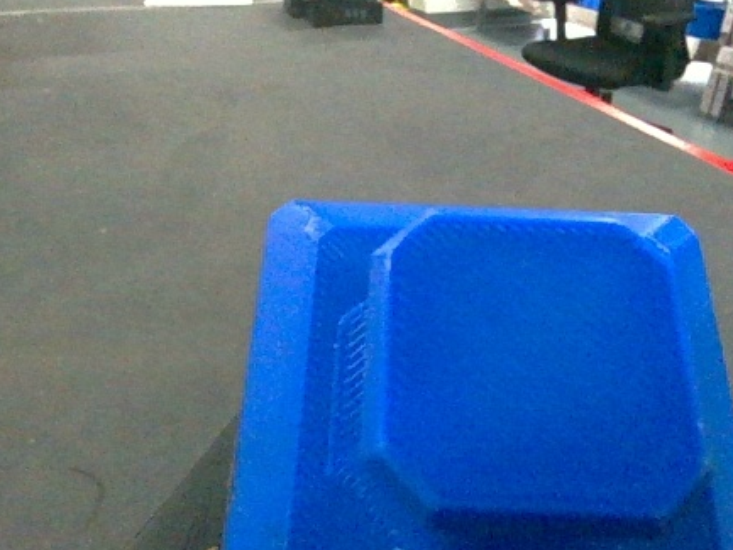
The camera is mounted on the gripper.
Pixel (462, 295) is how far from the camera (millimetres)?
Roughly 64mm from the viewpoint.

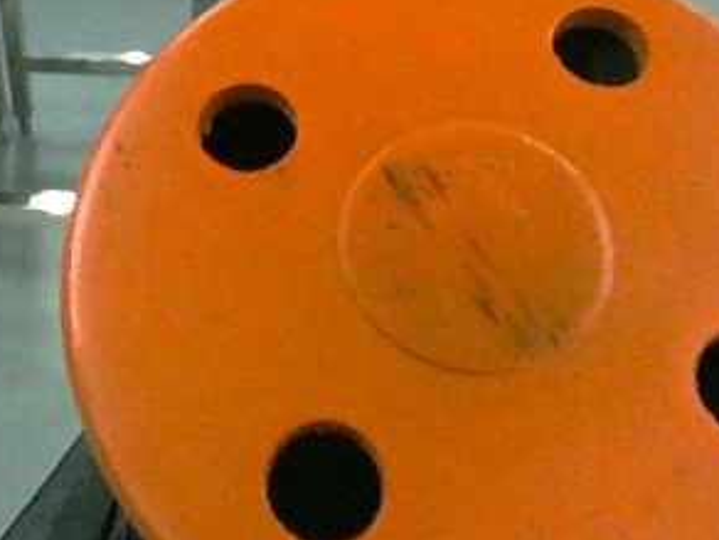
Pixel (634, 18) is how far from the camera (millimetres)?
Roughly 79mm from the viewpoint.

